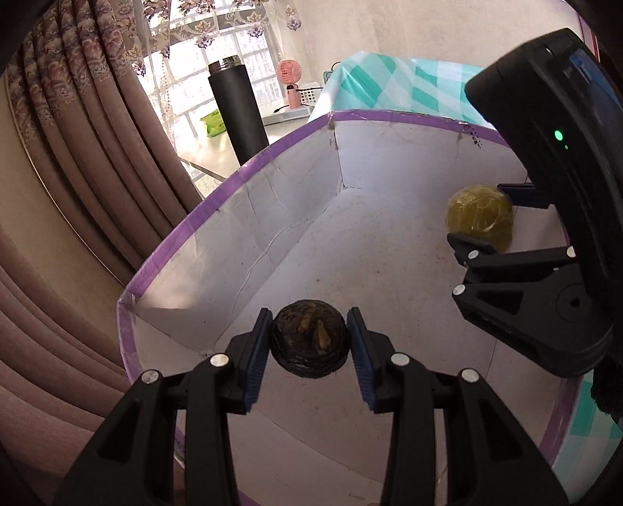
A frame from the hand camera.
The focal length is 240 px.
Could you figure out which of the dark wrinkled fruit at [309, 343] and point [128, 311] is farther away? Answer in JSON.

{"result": "point [128, 311]"}

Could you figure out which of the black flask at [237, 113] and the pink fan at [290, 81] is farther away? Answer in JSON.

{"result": "pink fan"}

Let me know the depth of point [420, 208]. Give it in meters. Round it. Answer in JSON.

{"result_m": 0.28}

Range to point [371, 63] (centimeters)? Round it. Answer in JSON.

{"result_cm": 27}

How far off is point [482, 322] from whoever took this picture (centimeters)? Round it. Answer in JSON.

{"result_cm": 9}

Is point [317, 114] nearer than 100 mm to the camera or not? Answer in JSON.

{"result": false}

